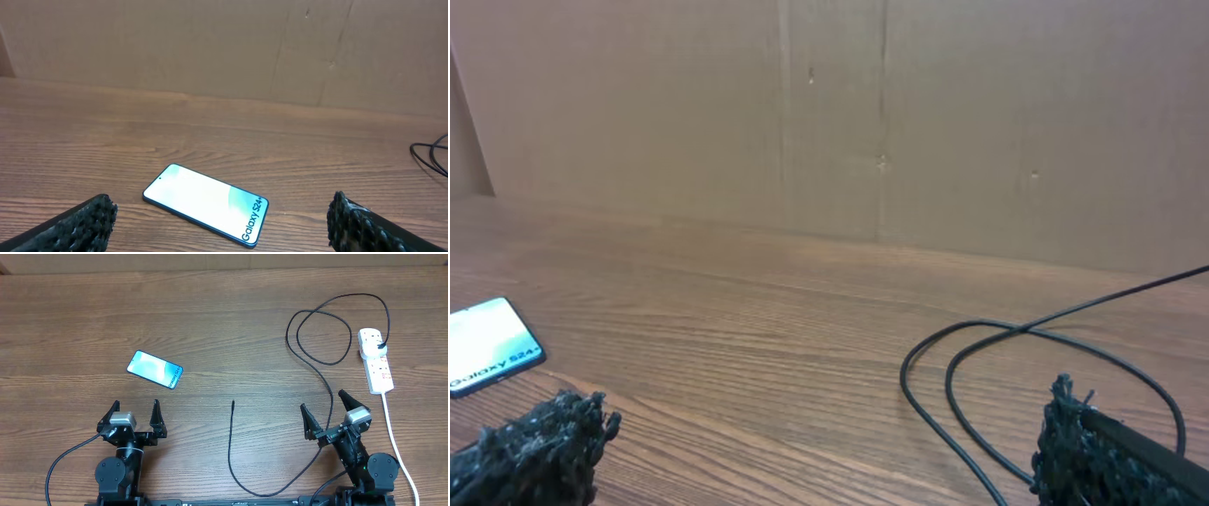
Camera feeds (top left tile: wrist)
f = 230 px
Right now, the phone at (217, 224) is 19.4 cm from the gripper tips.
